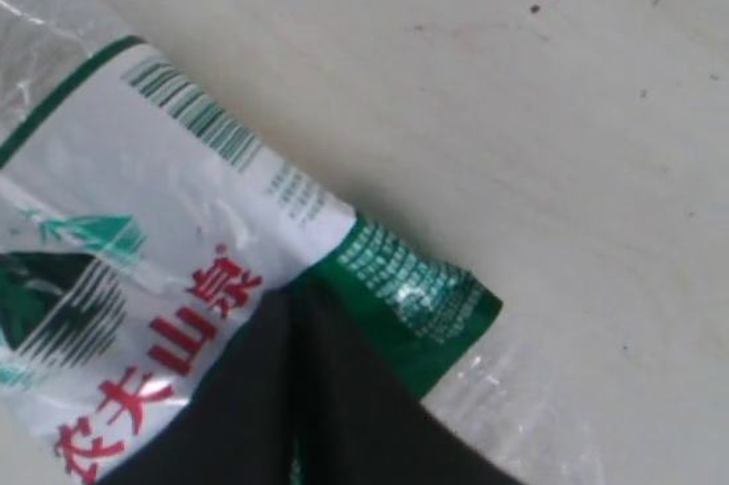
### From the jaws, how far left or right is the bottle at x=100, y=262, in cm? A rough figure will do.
left by 3 centimetres

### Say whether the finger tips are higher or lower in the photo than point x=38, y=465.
higher

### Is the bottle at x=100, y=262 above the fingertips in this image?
yes

